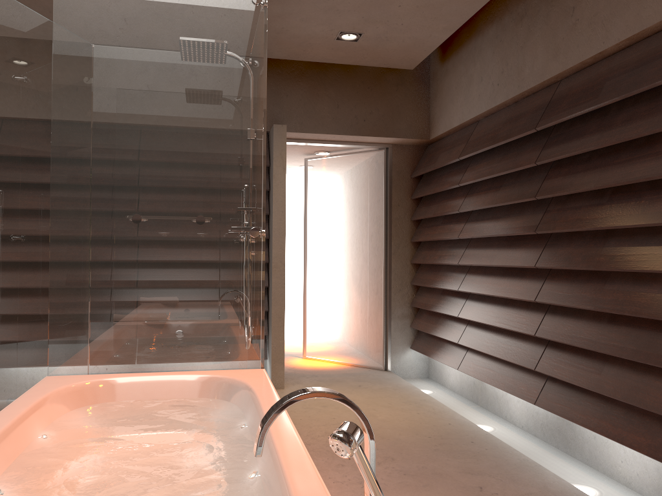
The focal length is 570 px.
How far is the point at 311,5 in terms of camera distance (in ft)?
11.2

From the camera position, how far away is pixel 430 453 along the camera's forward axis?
9.60ft

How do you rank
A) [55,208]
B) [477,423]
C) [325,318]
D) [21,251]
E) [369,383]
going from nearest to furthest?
[55,208], [21,251], [477,423], [369,383], [325,318]

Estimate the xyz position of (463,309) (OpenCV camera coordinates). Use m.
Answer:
(0.95, 0.44, 4.08)

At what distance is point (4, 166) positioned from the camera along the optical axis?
104 inches

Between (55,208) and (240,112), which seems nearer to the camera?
(55,208)

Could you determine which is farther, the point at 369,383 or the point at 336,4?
the point at 369,383

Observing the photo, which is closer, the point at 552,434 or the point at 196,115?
the point at 196,115

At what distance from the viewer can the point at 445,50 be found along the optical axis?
4.57 meters

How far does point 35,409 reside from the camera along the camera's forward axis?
191 centimetres

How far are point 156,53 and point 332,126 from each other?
7.63ft

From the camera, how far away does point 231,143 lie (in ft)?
8.39

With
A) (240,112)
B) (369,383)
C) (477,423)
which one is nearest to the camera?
(240,112)

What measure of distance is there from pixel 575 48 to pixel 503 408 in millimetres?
2272

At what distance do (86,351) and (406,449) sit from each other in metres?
1.65

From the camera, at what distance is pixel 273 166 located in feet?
14.2

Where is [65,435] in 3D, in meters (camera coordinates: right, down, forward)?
(-0.86, 0.61, 1.86)

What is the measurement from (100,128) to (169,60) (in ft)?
1.39

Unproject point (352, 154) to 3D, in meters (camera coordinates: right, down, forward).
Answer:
(0.19, -0.86, 5.31)

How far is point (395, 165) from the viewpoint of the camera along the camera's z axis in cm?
506

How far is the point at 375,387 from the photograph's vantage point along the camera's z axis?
439 centimetres

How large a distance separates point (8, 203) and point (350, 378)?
293 cm

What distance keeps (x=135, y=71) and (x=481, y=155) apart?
2441 mm
